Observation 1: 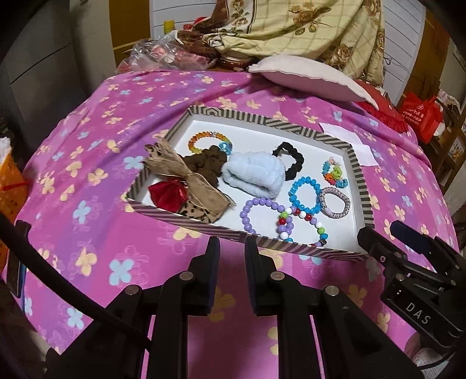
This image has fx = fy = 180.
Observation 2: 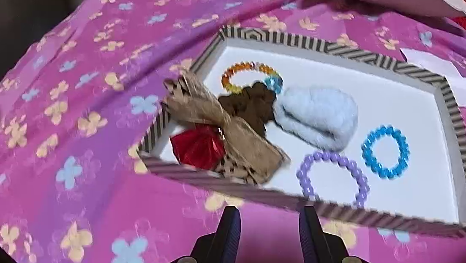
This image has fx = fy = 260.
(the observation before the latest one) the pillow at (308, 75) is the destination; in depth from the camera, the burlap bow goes farther
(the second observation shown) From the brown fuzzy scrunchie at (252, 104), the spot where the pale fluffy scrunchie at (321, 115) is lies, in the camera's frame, 6.5 cm right, 1.3 cm down and 1.5 cm back.
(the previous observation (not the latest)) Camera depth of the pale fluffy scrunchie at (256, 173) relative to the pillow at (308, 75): closer.
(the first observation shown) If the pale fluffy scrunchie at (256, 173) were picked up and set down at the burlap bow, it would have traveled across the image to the left.
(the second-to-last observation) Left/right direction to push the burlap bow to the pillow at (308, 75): right.
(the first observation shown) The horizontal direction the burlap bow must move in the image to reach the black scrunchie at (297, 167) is right.
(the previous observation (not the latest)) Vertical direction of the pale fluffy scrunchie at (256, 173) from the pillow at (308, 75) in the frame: down
